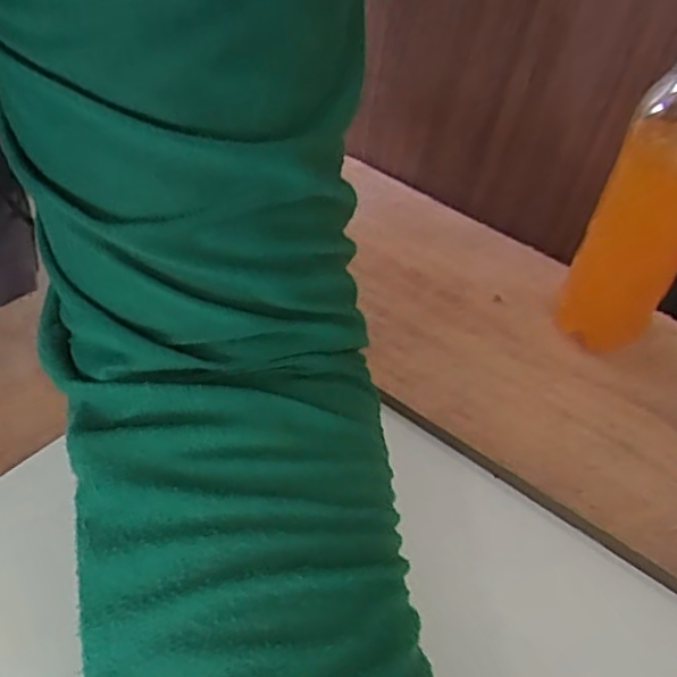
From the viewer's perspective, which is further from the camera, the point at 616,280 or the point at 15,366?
the point at 616,280

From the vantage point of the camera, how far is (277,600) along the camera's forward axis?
16.7 cm

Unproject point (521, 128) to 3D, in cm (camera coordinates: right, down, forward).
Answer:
(11.0, -12.6, 43.5)

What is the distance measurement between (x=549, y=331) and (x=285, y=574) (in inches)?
10.72

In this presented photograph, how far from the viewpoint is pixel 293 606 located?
0.550 ft

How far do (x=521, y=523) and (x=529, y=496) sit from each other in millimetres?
12

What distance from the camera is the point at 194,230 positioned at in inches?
7.46

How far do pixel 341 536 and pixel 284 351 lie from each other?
0.061 metres

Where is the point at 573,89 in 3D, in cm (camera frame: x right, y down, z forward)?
(12.9, -13.7, 40.1)

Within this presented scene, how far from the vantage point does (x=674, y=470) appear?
0.334 meters

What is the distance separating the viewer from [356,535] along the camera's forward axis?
19.0cm

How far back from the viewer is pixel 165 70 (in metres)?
0.171

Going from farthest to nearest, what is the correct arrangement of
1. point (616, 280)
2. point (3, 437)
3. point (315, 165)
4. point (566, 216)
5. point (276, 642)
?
point (566, 216) > point (616, 280) > point (3, 437) > point (315, 165) > point (276, 642)

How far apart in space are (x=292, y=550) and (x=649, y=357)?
0.286m

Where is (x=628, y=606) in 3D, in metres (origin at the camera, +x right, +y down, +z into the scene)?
(0.112, 0.104, 0.262)

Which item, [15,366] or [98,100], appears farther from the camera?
[15,366]

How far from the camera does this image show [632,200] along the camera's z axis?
1.218 ft

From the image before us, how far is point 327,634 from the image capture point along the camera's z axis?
0.166 metres

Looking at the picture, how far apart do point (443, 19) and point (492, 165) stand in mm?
92

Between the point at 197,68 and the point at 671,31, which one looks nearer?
the point at 197,68

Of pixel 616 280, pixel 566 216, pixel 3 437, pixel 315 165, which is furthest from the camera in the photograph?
pixel 566 216

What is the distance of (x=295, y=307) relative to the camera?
0.704 feet

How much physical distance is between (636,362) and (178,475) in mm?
288
